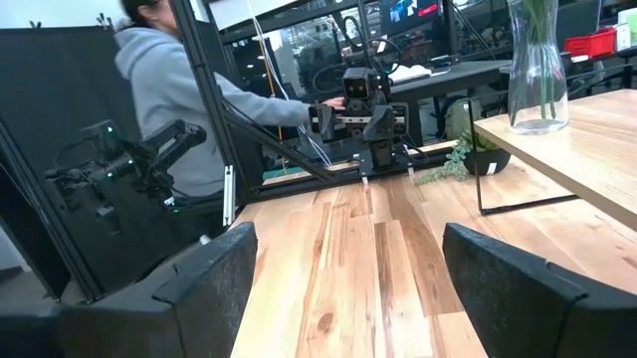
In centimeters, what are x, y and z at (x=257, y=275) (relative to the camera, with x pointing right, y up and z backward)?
(-10.5, -14.8, -49.7)

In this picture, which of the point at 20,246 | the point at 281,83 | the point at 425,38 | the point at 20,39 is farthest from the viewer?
the point at 281,83

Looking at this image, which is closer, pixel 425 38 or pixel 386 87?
pixel 386 87

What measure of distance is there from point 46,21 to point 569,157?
2771 mm

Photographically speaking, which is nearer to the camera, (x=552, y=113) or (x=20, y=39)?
(x=552, y=113)

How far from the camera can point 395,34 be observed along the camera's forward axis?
1.43 metres

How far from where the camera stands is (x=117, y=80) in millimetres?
2248

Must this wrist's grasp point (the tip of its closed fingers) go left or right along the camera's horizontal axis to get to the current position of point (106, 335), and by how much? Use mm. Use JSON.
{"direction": "left", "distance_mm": 40}

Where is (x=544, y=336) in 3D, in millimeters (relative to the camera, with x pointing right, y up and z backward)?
(44, -32, -65)

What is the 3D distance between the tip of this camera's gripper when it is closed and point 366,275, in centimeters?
34.6

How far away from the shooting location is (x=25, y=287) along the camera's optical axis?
2.64 metres

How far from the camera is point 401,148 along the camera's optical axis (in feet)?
2.66

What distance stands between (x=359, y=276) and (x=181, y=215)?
0.61m

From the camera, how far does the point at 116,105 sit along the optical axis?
223.3cm

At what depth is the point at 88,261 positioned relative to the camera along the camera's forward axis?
2.14m

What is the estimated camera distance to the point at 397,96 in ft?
3.79

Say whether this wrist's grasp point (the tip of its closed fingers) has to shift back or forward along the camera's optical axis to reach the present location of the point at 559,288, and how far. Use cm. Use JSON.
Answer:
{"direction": "back", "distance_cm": 4.7}

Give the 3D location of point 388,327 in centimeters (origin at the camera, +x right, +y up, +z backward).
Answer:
(6.7, -15.7, -34.0)

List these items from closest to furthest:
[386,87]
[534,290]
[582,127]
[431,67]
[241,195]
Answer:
[534,290], [582,127], [386,87], [241,195], [431,67]

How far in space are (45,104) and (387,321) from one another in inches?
94.95

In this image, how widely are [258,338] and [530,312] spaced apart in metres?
0.36

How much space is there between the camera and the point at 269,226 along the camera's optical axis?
0.67 meters

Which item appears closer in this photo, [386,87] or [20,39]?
[386,87]

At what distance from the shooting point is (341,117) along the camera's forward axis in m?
0.59

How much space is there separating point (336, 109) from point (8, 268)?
4.14 meters

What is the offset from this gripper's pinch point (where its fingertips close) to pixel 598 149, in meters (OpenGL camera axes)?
(0.225, 0.044, -0.166)

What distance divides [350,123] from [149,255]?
2438mm
